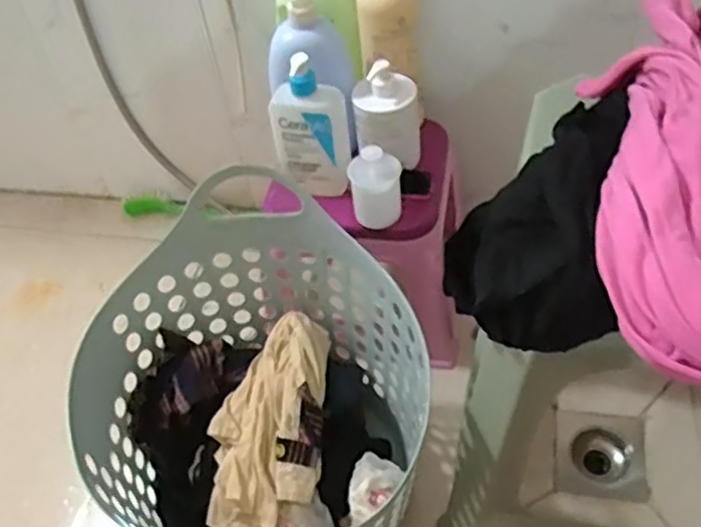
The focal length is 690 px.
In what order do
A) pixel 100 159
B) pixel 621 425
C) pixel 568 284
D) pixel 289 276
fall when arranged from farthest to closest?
pixel 100 159, pixel 621 425, pixel 289 276, pixel 568 284

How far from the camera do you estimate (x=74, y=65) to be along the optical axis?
1.155 m

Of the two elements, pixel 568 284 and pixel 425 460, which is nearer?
pixel 568 284

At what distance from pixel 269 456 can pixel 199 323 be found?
0.701 ft

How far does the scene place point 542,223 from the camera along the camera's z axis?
0.476m

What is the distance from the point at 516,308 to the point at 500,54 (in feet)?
2.078

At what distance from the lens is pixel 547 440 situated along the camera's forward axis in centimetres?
97.1

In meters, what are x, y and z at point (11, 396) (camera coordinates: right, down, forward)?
(-0.692, 0.271, 1.415)

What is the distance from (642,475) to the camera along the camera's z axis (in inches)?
36.50

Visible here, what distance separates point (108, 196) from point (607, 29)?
0.987 metres

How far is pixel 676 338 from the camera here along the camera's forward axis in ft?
1.313

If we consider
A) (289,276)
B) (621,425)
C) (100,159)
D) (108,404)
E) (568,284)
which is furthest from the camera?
(100,159)

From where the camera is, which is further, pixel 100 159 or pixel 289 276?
pixel 100 159

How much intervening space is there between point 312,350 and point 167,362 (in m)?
0.179

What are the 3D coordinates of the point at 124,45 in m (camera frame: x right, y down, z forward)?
(-0.365, -0.353, 1.130)

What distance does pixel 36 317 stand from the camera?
132.1cm

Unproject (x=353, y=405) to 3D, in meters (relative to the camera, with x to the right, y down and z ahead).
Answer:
(0.004, 0.189, 0.911)

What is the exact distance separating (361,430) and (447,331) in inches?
9.05

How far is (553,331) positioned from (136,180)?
1.153m

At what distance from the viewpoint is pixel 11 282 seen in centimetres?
127.0

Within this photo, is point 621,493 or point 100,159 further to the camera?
point 100,159

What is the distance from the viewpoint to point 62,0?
1.058 meters

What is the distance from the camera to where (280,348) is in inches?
33.70
